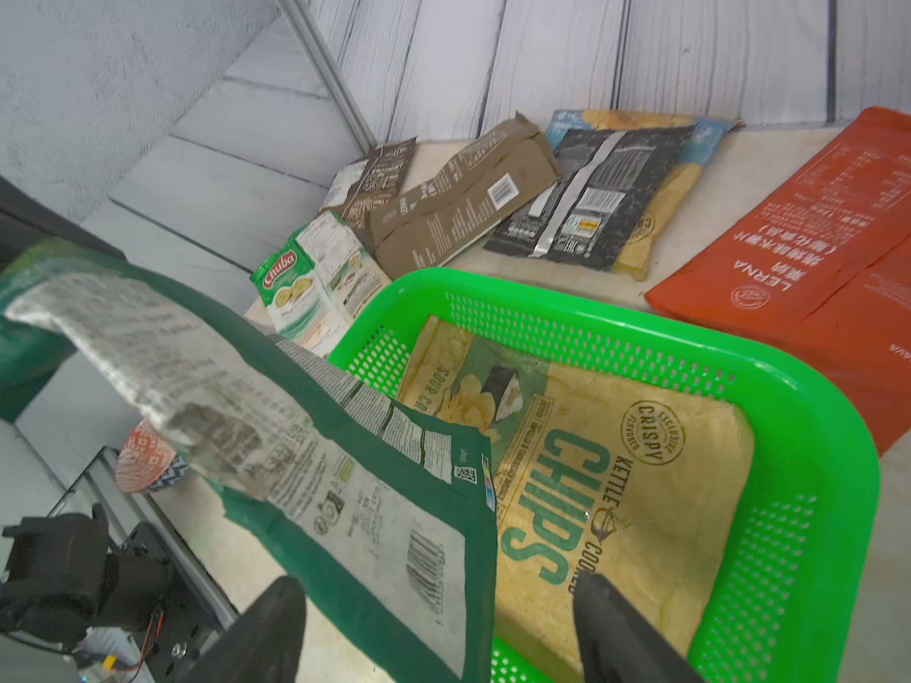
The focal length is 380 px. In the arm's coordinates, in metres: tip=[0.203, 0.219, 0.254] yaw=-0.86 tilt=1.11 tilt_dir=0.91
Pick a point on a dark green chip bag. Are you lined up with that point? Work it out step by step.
Dark green chip bag: at (354, 482)
Spot straight below the gripper: (565, 628)
Offset right in the image ≈ -0.045 m
Offset up in the image ≈ 0.036 m
Image right, in the arm's axes = (cos(yaw), sin(yaw)) = (cos(-0.86), sin(-0.86)) = (0.652, -0.758)
Image up, in the arm's axes = (-sin(yaw), cos(yaw)) = (0.758, 0.652)
Move = offset right * image right + offset up * image up = -0.045 * (0.652, -0.758) + 0.036 * (0.758, 0.652) = (-0.002, 0.058) m
Goal = tip + move = (0.203, 0.219) + (-0.002, 0.058) = (0.201, 0.277) m
Length of the move = sqrt((-0.002)^2 + 0.058^2) = 0.058 m
Lined up (within 0.02 m)? 0.058 >= 0.02, so no
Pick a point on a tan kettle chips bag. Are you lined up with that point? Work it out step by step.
Tan kettle chips bag: at (620, 459)
Spot straight below the gripper: (565, 628)
Offset right in the image ≈ 0.060 m
Offset up in the image ≈ 0.102 m
Image right, in the arm's axes = (cos(yaw), sin(yaw)) = (cos(-0.86), sin(-0.86)) = (0.652, -0.758)
Image up, in the arm's axes = (-sin(yaw), cos(yaw)) = (0.758, 0.652)
Move = offset right * image right + offset up * image up = 0.060 * (0.652, -0.758) + 0.102 * (0.758, 0.652) = (0.116, 0.021) m
Goal = tip + move = (0.203, 0.219) + (0.116, 0.021) = (0.319, 0.240) m
Length of the move = sqrt(0.116^2 + 0.021^2) = 0.118 m
Lined up (within 0.02 m)? 0.118 >= 0.02, so no
